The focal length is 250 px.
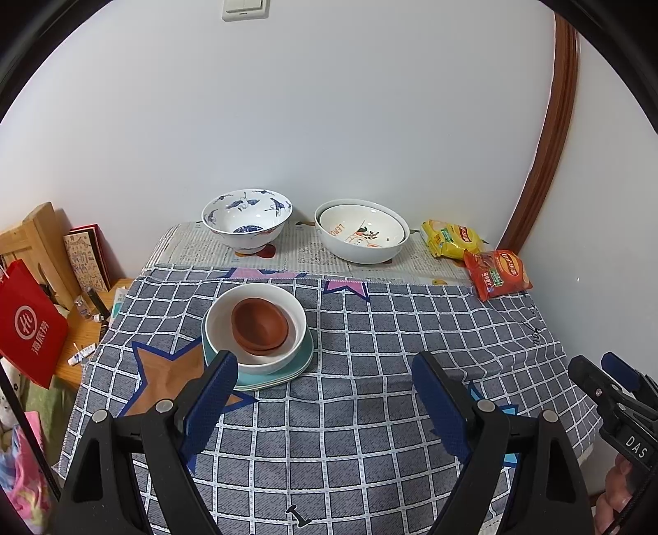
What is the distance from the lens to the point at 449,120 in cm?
43.5

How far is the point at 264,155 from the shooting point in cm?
47.7

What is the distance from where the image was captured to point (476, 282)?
1.492 ft

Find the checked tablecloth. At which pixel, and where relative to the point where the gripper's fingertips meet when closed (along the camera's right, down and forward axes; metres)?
[370, 329], offset (0.071, 0.032, 0.253)

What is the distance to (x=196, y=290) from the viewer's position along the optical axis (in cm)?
38.4

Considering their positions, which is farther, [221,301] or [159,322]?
[159,322]

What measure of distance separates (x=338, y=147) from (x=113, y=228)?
645 mm

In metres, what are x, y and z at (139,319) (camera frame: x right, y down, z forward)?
(-0.304, 0.055, 0.330)

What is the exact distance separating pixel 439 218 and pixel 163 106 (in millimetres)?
731

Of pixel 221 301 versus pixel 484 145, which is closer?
pixel 221 301

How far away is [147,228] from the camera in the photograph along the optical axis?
0.55 meters

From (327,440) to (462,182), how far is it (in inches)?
25.15

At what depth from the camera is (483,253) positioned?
1.532 ft

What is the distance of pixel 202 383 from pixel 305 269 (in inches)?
15.48

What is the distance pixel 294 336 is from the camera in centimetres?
30.3

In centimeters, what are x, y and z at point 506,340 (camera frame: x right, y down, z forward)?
(34.6, 10.4, 38.5)

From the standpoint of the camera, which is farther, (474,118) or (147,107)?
(474,118)

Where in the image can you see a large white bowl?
(362, 235)

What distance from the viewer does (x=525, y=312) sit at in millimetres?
441

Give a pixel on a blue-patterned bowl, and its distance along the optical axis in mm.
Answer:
[247, 218], 528 mm
